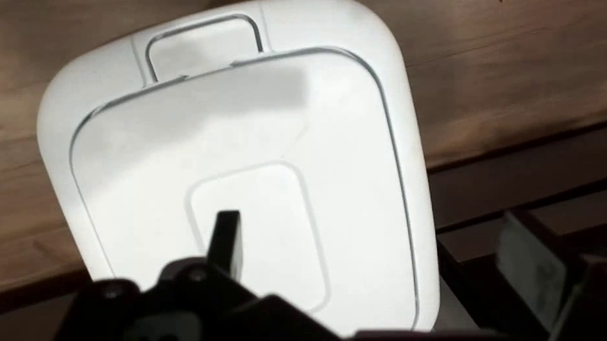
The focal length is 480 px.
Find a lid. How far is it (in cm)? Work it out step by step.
Position in the image: (258, 139)
Edges: (96, 234), (399, 182)
Size in pixels = sqrt((399 - 96)^2 + (234 - 182)^2) = 307 px
Actual size ≈ 25.9 cm
Depth = focal length * actual size / size in pixels = 480 * 25.9 / 307 = 40.5 cm
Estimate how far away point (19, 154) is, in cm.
96.3
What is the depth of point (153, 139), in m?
0.38
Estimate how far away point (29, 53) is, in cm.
89.9
